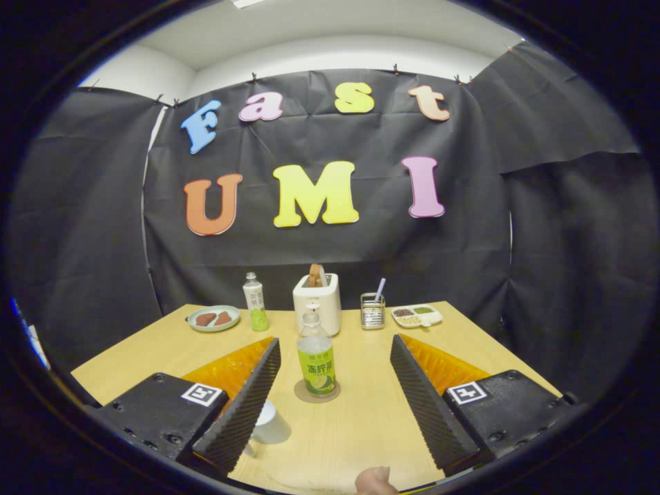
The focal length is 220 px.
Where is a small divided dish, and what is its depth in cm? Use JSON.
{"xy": [416, 315], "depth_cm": 64.2}
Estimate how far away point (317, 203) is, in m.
0.819
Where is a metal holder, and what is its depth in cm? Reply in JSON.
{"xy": [372, 309], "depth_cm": 61.1}
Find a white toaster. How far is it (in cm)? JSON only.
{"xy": [317, 299], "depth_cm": 56.5}
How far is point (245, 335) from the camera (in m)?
0.571
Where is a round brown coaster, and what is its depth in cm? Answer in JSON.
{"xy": [303, 392], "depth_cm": 34.0}
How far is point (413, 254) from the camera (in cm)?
83.1
